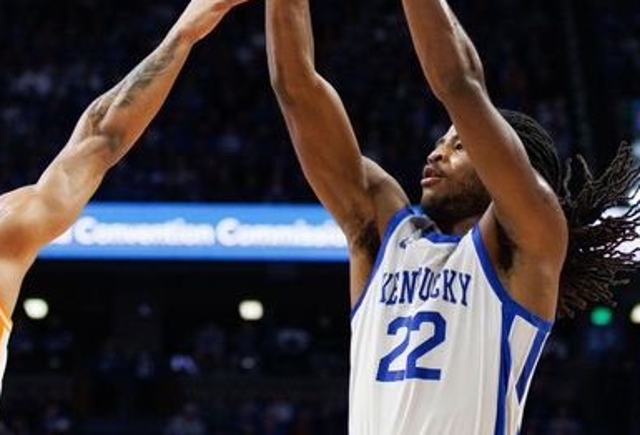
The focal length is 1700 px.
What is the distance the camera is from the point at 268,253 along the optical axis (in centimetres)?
2106

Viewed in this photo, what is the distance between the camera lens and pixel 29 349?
23860 mm

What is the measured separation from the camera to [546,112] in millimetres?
23529

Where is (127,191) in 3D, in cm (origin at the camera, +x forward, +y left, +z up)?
(2182, 248, 33)

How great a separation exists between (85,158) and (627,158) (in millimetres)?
1617

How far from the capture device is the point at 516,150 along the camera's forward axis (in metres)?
4.24

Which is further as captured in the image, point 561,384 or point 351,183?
point 561,384

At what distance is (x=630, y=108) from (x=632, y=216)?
1875 centimetres

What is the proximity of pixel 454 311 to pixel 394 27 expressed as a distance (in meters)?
21.1

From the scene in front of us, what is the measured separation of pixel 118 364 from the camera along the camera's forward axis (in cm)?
2273

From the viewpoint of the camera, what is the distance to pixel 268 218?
69.2 feet

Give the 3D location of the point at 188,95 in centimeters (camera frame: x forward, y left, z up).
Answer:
(2410, 187, 174)

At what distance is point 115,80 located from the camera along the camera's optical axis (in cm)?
2430

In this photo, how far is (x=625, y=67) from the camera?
80.1 ft

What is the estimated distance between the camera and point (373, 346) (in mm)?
4481

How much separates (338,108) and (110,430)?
17.7 metres

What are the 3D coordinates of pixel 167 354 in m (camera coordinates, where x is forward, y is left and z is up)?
(24.65, 2.21, -1.98)

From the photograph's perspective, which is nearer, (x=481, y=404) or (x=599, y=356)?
(x=481, y=404)

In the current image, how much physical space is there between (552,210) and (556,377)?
18982 mm

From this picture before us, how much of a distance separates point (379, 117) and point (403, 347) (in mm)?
18725
